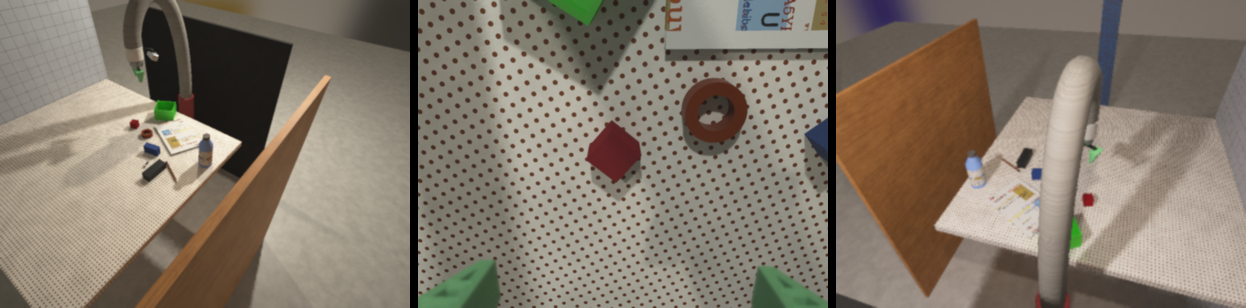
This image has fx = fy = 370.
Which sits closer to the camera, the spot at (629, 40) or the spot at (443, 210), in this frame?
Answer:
spot at (629, 40)
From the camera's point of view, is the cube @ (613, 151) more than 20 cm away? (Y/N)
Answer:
Y.
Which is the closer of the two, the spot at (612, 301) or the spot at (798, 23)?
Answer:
spot at (798, 23)
